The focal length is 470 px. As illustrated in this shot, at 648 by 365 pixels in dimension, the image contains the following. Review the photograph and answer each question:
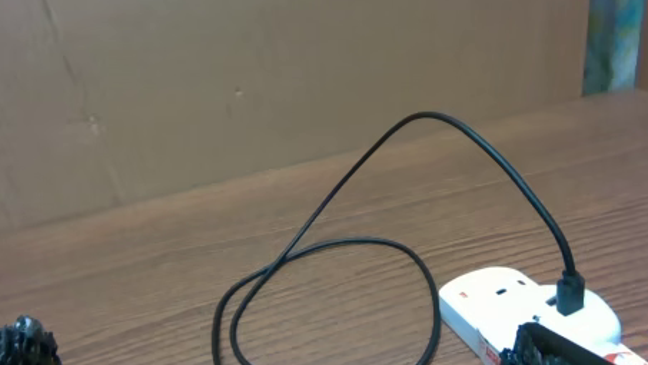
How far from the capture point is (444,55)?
625 millimetres

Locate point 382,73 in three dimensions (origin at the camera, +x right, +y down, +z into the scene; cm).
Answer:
(7.6, -14.4, 61.8)

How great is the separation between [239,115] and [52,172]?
0.853ft

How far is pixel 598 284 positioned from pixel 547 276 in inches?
1.33

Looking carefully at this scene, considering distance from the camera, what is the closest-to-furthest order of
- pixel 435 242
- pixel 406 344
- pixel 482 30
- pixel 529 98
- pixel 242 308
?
pixel 406 344, pixel 242 308, pixel 435 242, pixel 482 30, pixel 529 98

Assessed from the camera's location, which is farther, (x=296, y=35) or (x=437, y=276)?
(x=296, y=35)

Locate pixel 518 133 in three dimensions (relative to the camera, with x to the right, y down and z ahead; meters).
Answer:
(0.248, -0.063, 0.614)

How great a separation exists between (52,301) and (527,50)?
652 mm

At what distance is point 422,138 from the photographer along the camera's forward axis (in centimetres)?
64.8

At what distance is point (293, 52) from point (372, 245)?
27.7cm

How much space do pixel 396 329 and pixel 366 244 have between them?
0.374ft

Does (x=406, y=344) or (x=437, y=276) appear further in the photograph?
(x=437, y=276)

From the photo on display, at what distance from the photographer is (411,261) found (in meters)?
0.416

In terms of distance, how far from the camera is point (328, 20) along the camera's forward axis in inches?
22.76

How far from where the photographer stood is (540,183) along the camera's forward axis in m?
0.498

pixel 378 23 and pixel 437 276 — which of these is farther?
pixel 378 23

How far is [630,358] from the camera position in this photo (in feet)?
0.886

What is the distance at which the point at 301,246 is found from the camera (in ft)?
1.517

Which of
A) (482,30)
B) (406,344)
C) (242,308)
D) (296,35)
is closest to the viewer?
(406,344)

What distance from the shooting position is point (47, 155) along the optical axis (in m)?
0.576

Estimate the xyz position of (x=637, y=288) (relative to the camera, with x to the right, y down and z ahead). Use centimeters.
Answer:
(22.3, 7.6, 35.0)

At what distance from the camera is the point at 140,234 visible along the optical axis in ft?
1.754

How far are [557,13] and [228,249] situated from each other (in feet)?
1.722
